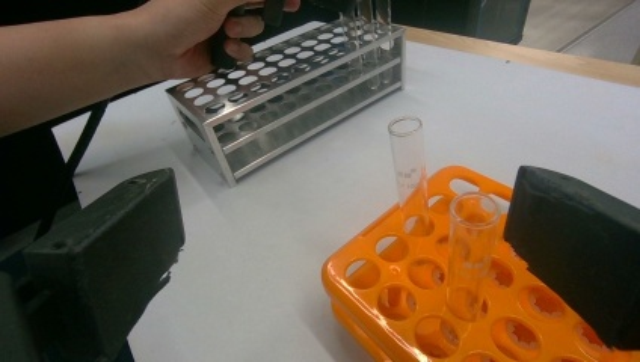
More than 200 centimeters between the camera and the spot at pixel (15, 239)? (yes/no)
No.

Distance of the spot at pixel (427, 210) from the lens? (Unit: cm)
Roughly 17.8 centimeters.

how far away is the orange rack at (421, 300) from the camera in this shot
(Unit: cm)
Roughly 15.3 centimeters.

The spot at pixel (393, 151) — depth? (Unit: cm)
Roughly 15.1 centimeters.

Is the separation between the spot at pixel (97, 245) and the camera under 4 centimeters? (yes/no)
No.

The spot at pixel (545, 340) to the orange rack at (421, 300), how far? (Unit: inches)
Roughly 1.9 inches.

